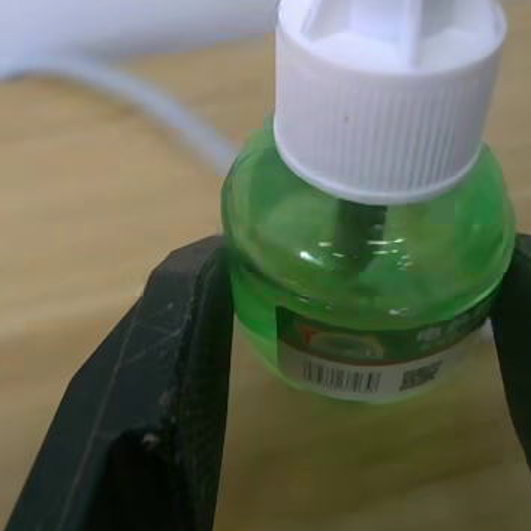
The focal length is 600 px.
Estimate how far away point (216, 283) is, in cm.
8.1
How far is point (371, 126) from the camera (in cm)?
6.2
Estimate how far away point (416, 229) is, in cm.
7.4
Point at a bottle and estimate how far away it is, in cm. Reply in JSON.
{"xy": [368, 214], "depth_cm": 7.2}
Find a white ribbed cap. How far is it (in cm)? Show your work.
Position in the image: (392, 27)
Opposite edges: (279, 18), (505, 25)
Size in the image = √((505 - 279)² + (25 - 18)²) = 226 px
Actual size ≈ 2.3 cm
Depth = focal length · actual size / size in the image = 600 · 2.3 / 226 = 6.1 cm
